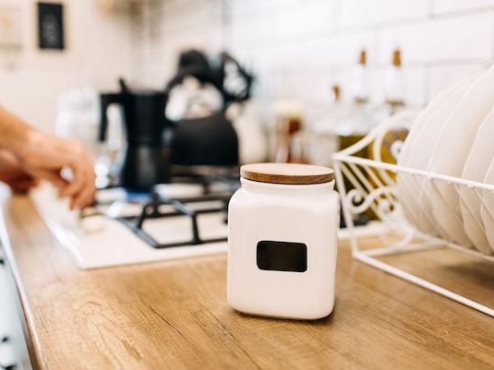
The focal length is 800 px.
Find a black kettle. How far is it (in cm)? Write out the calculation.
Location: (139, 137)
Edges: (122, 79), (148, 191)
Apparent span = sqrt((148 - 122)^2 + (191 - 79)^2) = 115 px
Actual span ≈ 18.9 cm
Depth = focal length * actual span / apparent span = 800 * 18.9 / 115 = 131.5 cm
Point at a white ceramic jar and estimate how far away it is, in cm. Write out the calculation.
Location: (283, 241)
Edges: (281, 316), (286, 163)
Apparent span = sqrt((286 - 281)^2 + (316 - 163)^2) = 153 px
Actual span ≈ 15.2 cm
Depth = focal length * actual span / apparent span = 800 * 15.2 / 153 = 79.5 cm
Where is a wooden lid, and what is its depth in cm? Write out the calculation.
Location: (287, 173)
Edges: (240, 172), (333, 175)
Apparent span = sqrt((333 - 240)^2 + (175 - 172)^2) = 93 px
Actual span ≈ 9.2 cm
Depth = focal length * actual span / apparent span = 800 * 9.2 / 93 = 79.1 cm
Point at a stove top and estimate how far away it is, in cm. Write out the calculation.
Location: (141, 222)
Edges: (49, 228), (226, 215)
Apparent span = sqrt((226 - 49)^2 + (228 - 215)^2) = 177 px
Actual span ≈ 24.4 cm
Depth = focal length * actual span / apparent span = 800 * 24.4 / 177 = 110.3 cm
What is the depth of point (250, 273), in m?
0.80
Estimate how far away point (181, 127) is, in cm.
140.2
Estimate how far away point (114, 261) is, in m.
0.95
